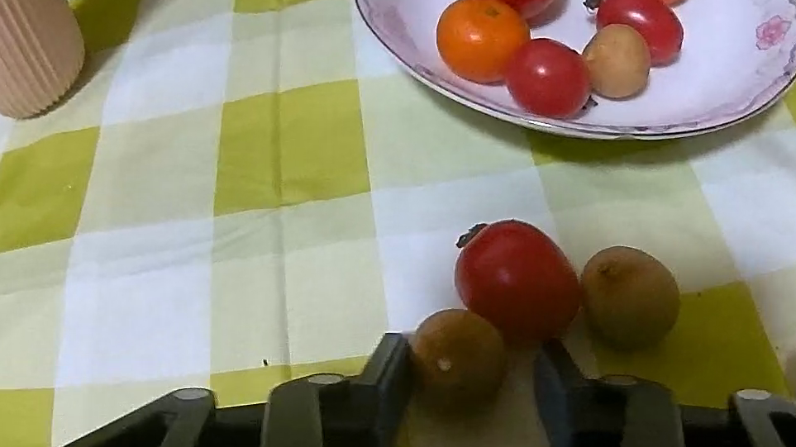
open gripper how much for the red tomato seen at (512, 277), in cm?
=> The red tomato seen at (512, 277): about 3.8 centimetres.
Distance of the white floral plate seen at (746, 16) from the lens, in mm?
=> The white floral plate seen at (746, 16) sits about 241 millimetres away.
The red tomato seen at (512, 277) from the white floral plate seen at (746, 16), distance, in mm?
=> Close to 169 millimetres.
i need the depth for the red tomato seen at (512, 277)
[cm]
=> The depth is 16.1 centimetres.
